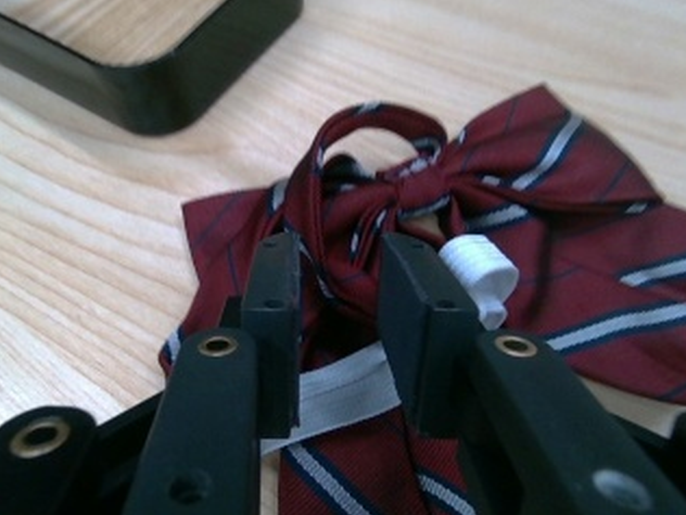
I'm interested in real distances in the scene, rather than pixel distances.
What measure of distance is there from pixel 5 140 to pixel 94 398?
0.10 metres

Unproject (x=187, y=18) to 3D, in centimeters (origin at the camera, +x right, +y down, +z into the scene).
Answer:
(-6.0, -9.2, 17.6)

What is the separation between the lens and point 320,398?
0.318 feet

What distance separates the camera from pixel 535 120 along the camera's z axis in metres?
0.15

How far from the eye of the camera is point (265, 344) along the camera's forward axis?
7.2cm

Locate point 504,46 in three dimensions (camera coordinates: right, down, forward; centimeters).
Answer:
(6.0, -7.9, 18.3)

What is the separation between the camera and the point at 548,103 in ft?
0.51

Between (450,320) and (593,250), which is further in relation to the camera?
(593,250)

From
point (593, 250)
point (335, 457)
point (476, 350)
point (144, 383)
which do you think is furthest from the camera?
point (593, 250)

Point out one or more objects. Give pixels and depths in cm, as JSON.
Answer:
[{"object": "striped maroon fabric bow", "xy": [535, 214], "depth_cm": 13.8}]

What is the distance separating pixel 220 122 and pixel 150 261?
57mm

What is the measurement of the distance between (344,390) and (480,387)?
0.120 ft

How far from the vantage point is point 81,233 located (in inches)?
5.47

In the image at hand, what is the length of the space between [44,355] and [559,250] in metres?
0.15

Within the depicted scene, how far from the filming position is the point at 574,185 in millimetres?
141

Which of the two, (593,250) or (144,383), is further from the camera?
(593,250)

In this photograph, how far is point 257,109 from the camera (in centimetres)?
16.5

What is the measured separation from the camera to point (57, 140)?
0.512 feet
